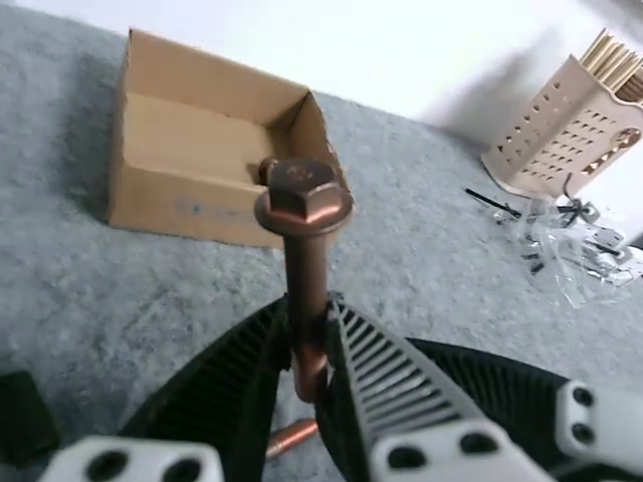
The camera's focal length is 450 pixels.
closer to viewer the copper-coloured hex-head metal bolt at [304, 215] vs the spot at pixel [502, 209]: copper-coloured hex-head metal bolt at [304, 215]
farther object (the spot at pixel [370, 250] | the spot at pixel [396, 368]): spot at pixel [370, 250]
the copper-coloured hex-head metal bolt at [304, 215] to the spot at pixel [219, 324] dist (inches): 7.2
